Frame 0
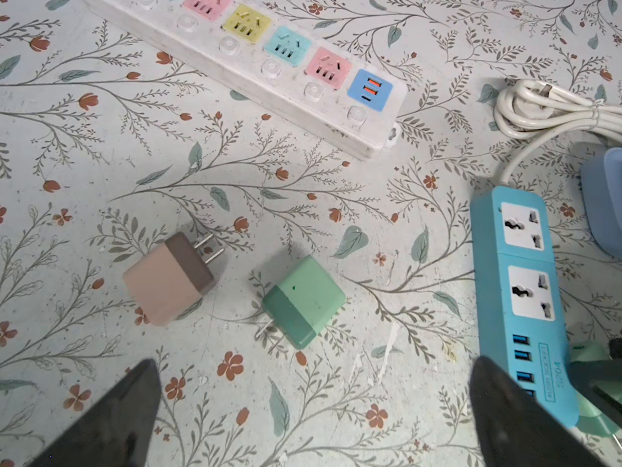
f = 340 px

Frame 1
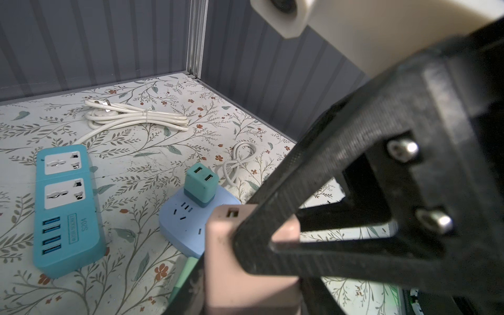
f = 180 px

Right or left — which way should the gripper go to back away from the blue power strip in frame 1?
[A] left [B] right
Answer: [B] right
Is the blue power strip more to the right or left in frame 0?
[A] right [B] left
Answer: [A] right
